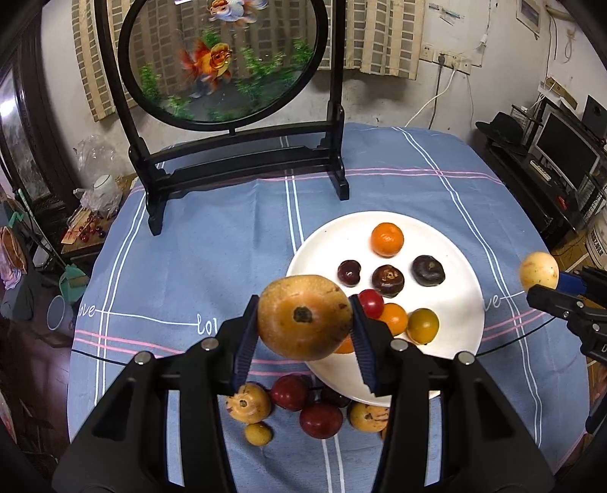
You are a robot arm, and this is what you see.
If objects were handed over in order from the top of the image to the bottom, which of the pale yellow fruit seen at column 258, row 434 or the brownish-yellow fruit seen at column 304, row 314 would be handed over first?
The brownish-yellow fruit
To slide the blue checked cloth seen at column 161, row 293 away from the centre of the photo, which side of it should you push on, right or left?
Right
